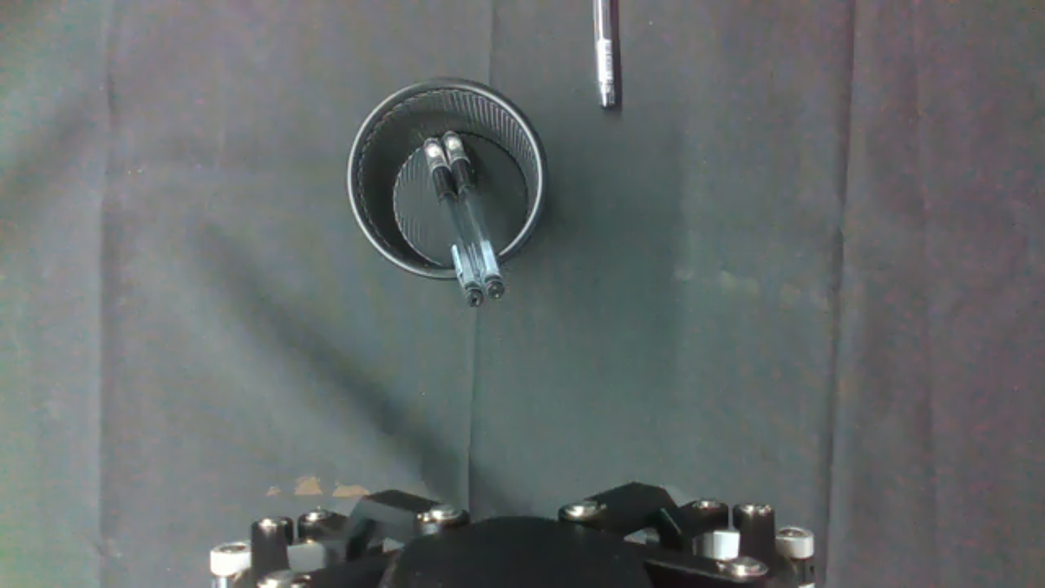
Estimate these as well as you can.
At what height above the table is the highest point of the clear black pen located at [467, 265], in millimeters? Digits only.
117
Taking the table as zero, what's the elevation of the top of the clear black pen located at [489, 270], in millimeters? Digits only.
118
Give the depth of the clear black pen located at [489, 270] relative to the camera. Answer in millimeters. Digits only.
307
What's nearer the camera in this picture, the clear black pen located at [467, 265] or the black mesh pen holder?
clear black pen
